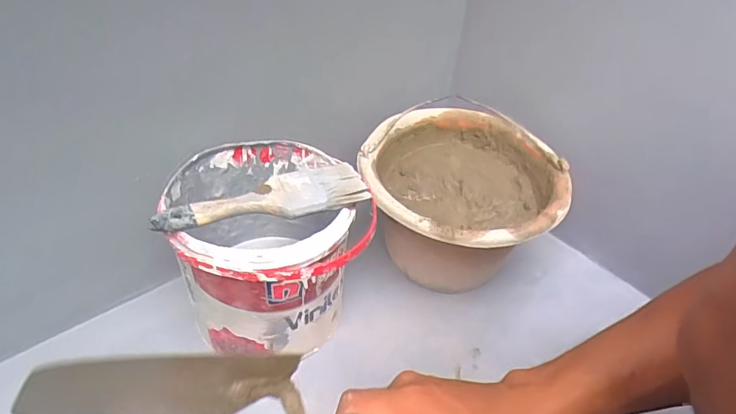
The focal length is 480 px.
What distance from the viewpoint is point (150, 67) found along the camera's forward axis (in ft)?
1.889

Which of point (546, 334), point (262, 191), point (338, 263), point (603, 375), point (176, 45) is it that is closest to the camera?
point (603, 375)

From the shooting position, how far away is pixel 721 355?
174mm

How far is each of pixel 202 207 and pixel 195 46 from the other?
8.73 inches

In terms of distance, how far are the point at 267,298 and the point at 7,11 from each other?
39.6 cm

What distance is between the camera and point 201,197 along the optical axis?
1.758 ft

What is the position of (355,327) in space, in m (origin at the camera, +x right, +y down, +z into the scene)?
(-0.015, 0.144, 0.572)

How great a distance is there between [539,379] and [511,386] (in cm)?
2.1

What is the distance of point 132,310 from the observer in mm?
574

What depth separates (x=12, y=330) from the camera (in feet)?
1.727

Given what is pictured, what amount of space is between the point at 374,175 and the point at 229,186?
0.171 metres

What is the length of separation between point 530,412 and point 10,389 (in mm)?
515

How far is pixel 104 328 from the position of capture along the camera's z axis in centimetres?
56.1

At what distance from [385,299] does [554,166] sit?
267 millimetres

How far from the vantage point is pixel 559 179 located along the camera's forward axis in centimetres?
57.0

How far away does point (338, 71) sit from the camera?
0.569 m

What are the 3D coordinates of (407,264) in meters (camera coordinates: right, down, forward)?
(0.052, 0.075, 0.624)

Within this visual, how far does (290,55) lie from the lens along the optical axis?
0.541 meters

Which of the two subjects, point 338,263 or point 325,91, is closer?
point 338,263

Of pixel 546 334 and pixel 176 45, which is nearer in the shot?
pixel 176 45

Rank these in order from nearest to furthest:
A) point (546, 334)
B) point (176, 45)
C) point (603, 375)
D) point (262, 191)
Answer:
1. point (603, 375)
2. point (262, 191)
3. point (176, 45)
4. point (546, 334)

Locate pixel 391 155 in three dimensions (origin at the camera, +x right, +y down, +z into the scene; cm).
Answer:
(3.2, -7.1, 65.1)

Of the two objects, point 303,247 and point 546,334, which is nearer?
point 303,247
